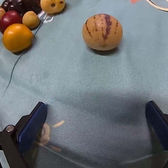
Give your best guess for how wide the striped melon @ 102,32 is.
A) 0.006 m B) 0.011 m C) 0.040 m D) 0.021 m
C)

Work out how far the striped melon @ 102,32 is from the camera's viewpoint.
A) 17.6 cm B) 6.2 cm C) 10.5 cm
C)

